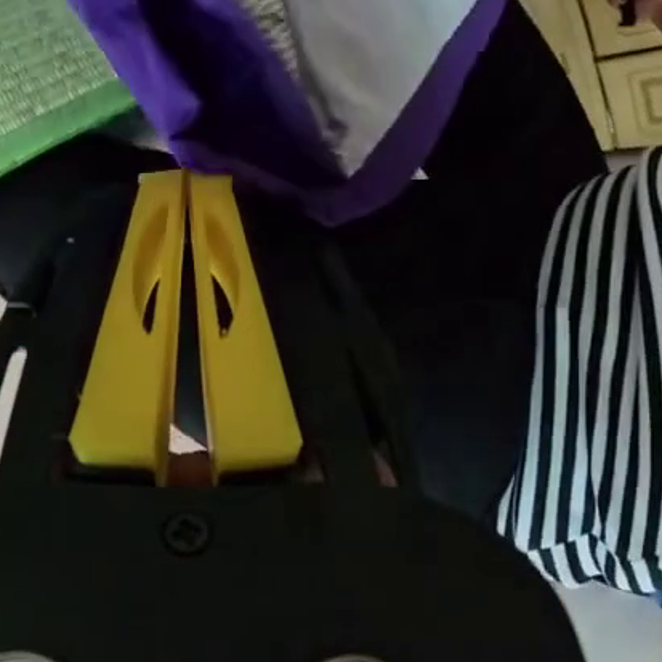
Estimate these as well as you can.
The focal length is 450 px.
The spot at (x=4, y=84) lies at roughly 16.0 centimeters from the camera.
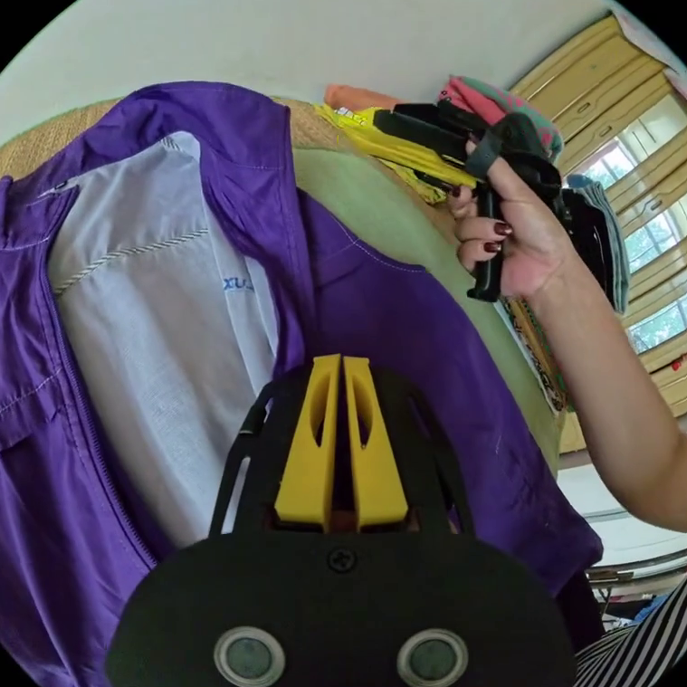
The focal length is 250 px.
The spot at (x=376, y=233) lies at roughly 31.7 centimeters from the camera.
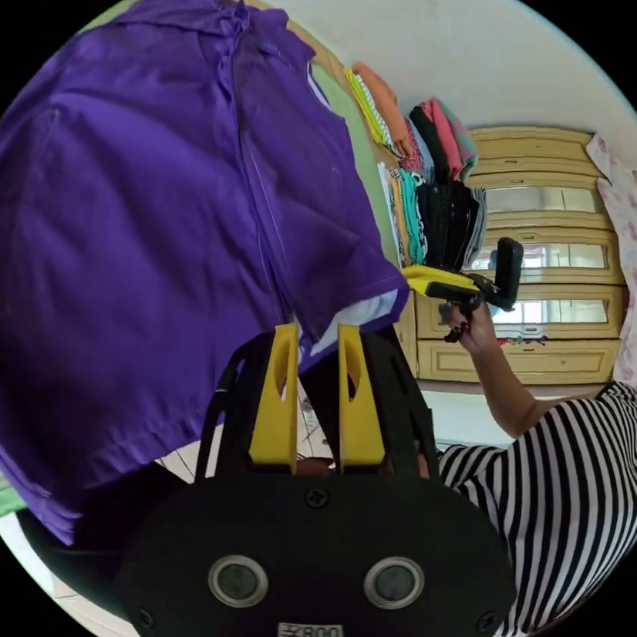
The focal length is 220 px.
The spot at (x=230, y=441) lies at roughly 6.2 centimeters from the camera.
